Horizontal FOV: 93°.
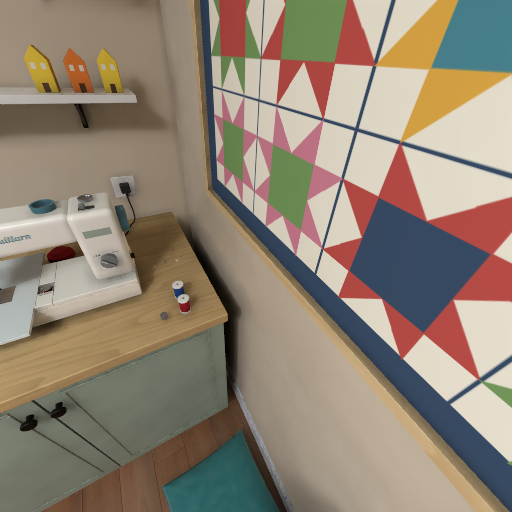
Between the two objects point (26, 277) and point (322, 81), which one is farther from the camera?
point (26, 277)

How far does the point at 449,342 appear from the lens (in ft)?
0.759

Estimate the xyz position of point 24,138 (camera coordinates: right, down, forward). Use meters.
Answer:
(-0.737, -0.374, 0.767)

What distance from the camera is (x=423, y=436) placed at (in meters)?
0.271

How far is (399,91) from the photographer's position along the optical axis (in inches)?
8.31

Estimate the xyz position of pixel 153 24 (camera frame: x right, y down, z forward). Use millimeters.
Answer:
(-323, -729, 759)

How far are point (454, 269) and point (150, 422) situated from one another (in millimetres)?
1107

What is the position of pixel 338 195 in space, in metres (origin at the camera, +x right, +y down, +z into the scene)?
(0.104, -0.076, 0.304)

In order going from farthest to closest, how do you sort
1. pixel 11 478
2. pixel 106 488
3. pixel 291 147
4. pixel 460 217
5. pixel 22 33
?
pixel 106 488, pixel 11 478, pixel 22 33, pixel 291 147, pixel 460 217

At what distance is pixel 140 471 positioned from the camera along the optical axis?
1.082 metres

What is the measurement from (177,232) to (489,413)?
3.246ft

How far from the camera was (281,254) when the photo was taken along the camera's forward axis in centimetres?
47.1

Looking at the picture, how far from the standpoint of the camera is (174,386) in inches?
33.58

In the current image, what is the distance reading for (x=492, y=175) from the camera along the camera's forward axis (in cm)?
17.3

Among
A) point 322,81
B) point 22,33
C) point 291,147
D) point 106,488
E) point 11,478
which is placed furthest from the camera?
point 106,488

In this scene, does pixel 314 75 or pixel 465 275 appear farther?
pixel 314 75

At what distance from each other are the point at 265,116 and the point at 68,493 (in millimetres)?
1467

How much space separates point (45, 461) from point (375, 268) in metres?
1.100

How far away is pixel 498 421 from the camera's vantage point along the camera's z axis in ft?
0.696

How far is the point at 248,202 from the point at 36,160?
79.7 centimetres

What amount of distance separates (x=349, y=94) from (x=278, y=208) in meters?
0.209

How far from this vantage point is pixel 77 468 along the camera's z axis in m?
0.857
